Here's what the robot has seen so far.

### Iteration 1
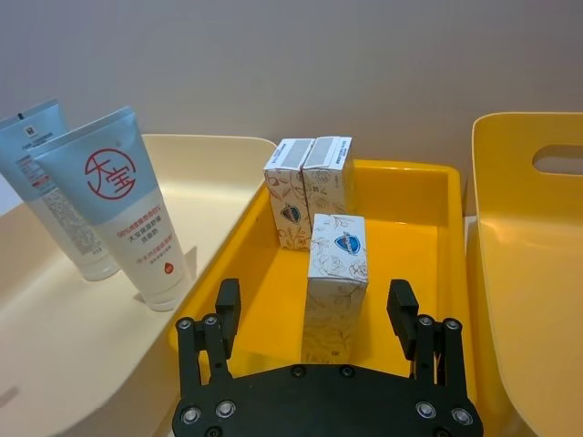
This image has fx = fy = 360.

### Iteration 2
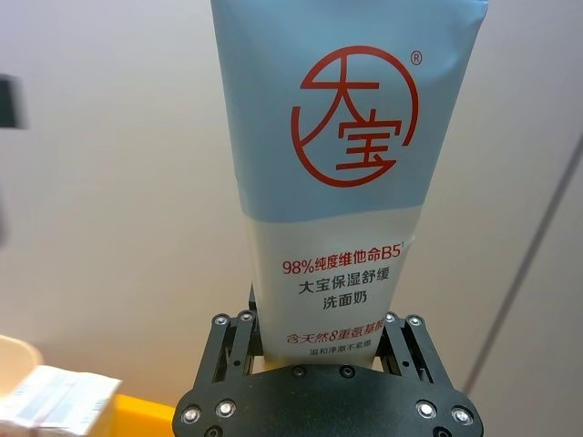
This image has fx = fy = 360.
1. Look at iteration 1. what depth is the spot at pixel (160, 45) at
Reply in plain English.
The spot at pixel (160, 45) lies at roughly 0.395 metres from the camera.
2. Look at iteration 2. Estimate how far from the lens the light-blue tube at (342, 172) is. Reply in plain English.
As far as I can tell, the light-blue tube at (342, 172) is 0.099 metres from the camera.

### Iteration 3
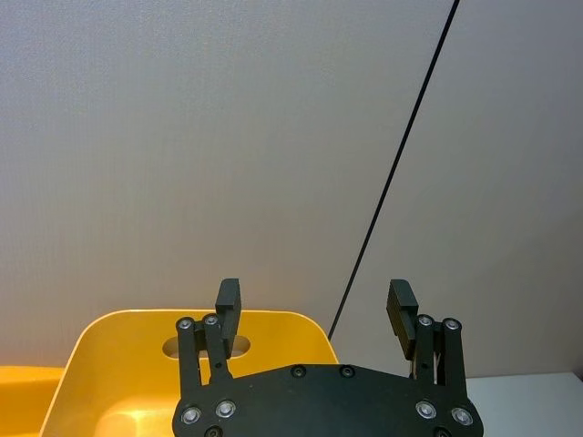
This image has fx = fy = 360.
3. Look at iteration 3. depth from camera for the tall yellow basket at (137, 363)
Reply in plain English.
The z-distance from the camera to the tall yellow basket at (137, 363) is 0.324 metres.
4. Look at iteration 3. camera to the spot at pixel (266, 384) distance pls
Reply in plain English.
In camera coordinates, the spot at pixel (266, 384) has a depth of 0.117 metres.
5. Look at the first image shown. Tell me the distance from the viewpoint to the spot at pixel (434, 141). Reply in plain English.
The distance from the camera to the spot at pixel (434, 141) is 0.361 metres.
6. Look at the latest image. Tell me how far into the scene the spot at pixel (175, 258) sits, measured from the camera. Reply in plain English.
The distance between the lens and the spot at pixel (175, 258) is 0.287 metres.
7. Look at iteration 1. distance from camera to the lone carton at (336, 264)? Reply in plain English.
The lone carton at (336, 264) sits 0.214 metres from the camera.
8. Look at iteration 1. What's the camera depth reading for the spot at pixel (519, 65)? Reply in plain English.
The camera sees the spot at pixel (519, 65) at a depth of 0.296 metres.
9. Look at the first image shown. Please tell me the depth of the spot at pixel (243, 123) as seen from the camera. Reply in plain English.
Seen from the camera, the spot at pixel (243, 123) lies at a depth of 0.423 metres.
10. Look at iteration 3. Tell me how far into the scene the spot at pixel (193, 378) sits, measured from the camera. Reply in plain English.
The picture puts the spot at pixel (193, 378) at a depth of 0.124 metres.
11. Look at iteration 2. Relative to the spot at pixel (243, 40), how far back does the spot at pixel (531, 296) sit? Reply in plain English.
The depth gap between the spot at pixel (243, 40) and the farther spot at pixel (531, 296) is 0.244 metres.
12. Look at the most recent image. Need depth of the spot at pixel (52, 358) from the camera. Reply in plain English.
As far as I can tell, the spot at pixel (52, 358) is 0.312 metres from the camera.
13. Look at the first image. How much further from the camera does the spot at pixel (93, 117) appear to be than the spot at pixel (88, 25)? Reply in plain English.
The spot at pixel (93, 117) is farther from the camera than the spot at pixel (88, 25) by 0.087 metres.
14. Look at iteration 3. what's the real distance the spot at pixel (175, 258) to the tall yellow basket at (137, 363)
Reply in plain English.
Between the spot at pixel (175, 258) and the tall yellow basket at (137, 363), the distance is 0.117 metres.
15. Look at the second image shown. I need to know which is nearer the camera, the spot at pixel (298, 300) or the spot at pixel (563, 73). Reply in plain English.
In the comparison between the spot at pixel (298, 300) and the spot at pixel (563, 73), the closer to the camera is the spot at pixel (298, 300).
